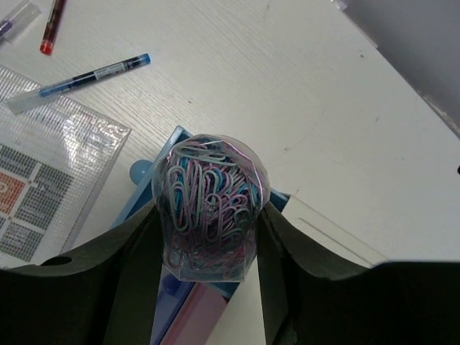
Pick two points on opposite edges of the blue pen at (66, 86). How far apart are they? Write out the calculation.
Real span ≈ 14.3 cm
Endpoints: (8, 107), (149, 58)
Span in the image = √((149 - 8)² + (107 - 58)²) = 149 px
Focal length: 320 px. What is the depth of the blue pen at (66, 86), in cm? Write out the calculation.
Depth = focal length × real span / span in the image = 320 × 14.3 / 149 = 30.7 cm
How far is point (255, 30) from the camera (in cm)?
36.5
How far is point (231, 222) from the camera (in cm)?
13.1
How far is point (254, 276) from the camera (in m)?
0.197
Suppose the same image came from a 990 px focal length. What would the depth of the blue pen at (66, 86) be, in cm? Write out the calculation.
Depth = focal length × real span / span in the image = 990 × 14.3 / 149 = 95.0 cm
